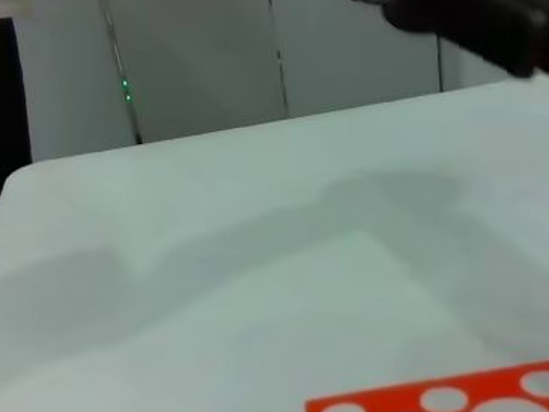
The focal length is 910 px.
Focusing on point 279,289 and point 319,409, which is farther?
point 279,289

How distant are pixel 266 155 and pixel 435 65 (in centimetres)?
128.7

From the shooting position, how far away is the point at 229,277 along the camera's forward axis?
21.51 inches

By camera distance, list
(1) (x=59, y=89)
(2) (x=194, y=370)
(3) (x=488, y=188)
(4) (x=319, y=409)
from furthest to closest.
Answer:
(1) (x=59, y=89)
(3) (x=488, y=188)
(2) (x=194, y=370)
(4) (x=319, y=409)

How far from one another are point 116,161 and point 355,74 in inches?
49.79

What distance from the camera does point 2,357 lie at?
1.637ft

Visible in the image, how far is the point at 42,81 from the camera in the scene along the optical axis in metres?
1.880

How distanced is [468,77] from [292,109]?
1.291ft

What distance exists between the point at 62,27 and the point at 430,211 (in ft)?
4.588

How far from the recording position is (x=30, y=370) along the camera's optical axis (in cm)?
48.4

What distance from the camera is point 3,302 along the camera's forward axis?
55.1 centimetres

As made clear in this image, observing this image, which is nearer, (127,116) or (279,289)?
(279,289)

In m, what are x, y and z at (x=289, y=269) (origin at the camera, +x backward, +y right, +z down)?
(-0.546, 0.009, 0.038)

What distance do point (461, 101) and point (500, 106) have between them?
3.5 centimetres

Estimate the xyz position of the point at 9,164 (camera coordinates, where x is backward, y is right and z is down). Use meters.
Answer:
(-1.310, -0.374, -0.058)

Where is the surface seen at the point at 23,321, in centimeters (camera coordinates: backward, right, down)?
(-52.9, -14.5, 6.7)

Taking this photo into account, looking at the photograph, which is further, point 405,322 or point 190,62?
point 190,62

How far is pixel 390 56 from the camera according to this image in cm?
190.6

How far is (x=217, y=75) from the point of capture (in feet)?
6.349

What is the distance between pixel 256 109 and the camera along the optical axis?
6.469ft

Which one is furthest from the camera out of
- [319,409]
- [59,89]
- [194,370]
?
[59,89]

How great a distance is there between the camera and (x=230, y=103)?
1961mm

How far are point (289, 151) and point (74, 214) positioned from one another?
17.1 centimetres
